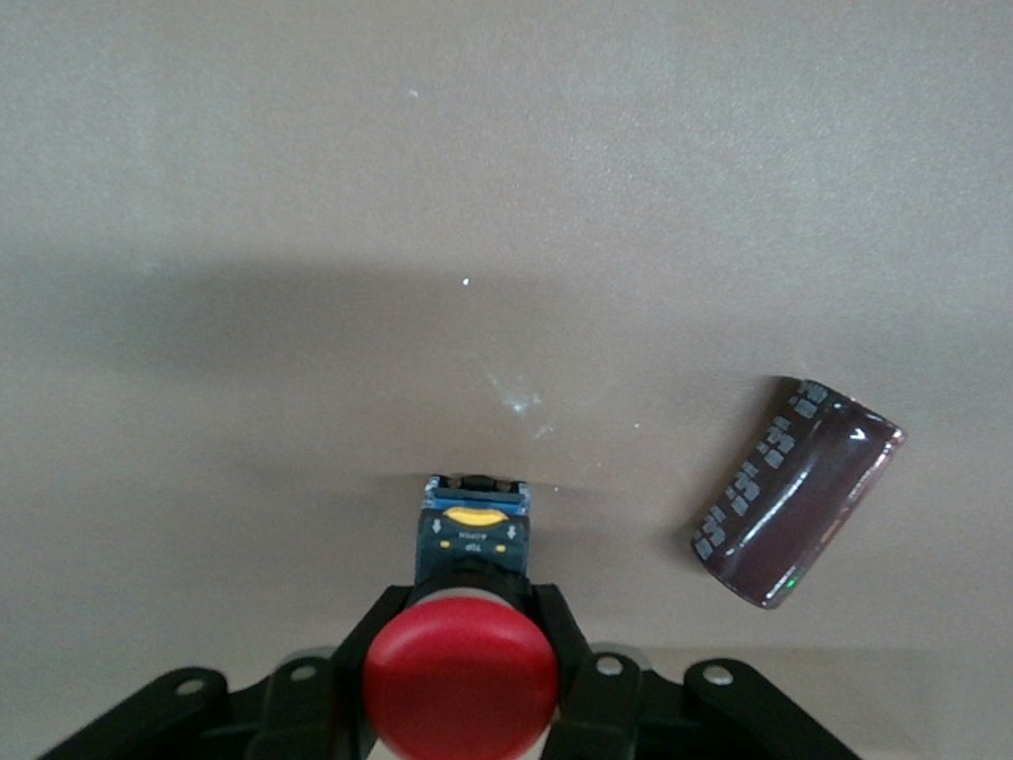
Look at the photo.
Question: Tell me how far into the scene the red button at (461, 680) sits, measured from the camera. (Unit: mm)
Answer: 117 mm

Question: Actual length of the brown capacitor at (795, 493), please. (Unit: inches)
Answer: 2.4 in

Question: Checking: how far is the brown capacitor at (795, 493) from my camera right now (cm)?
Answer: 16.5 cm

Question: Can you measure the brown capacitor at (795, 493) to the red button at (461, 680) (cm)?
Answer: 10.2 cm

